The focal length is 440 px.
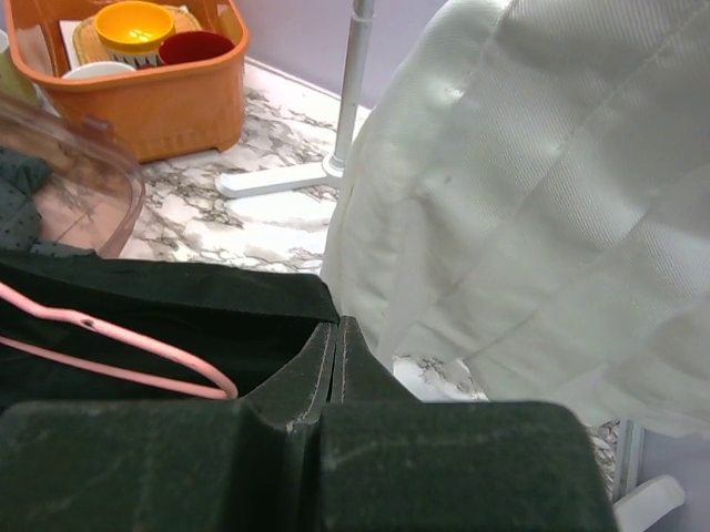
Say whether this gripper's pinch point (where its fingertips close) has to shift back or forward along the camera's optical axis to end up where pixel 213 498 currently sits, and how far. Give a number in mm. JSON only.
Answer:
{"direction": "back", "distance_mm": 117}

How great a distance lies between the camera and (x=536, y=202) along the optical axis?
16.3 centimetres

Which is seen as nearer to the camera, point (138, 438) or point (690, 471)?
point (138, 438)

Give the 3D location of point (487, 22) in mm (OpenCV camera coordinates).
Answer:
(39, -75, 131)

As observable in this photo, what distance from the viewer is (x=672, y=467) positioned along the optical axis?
0.504m

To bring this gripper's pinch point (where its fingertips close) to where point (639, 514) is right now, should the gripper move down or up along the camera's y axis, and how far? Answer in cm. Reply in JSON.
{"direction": "down", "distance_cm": 24.7}

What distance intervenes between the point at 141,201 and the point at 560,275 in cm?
46.0

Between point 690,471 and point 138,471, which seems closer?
point 138,471

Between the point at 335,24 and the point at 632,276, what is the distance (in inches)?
27.21

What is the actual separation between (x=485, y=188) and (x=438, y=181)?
1.8cm

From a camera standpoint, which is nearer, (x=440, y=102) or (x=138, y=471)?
(x=138, y=471)

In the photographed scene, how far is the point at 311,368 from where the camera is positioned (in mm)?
96

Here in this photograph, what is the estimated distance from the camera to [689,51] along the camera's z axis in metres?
0.118

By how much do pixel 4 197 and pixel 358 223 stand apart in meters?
0.568

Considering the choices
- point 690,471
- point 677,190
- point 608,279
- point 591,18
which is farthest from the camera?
point 690,471

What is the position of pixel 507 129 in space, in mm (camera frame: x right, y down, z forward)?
(52, -48, 151)

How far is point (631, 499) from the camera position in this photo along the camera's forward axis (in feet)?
1.563

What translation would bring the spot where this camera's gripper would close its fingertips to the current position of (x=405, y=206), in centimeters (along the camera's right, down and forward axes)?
(2.6, -4.6, 3.7)

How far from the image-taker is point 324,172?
0.662 metres

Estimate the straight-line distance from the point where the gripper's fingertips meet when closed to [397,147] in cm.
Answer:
7.4

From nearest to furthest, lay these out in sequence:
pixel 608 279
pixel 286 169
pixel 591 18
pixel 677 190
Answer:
1. pixel 591 18
2. pixel 677 190
3. pixel 608 279
4. pixel 286 169

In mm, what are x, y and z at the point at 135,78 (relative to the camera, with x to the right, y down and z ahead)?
(-262, -225, 509)

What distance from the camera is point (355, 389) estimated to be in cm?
8.4

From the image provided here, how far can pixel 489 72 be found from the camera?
5.60 inches

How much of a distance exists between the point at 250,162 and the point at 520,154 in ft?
1.939

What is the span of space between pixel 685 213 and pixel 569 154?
0.144 ft

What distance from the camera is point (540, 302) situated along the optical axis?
0.644ft
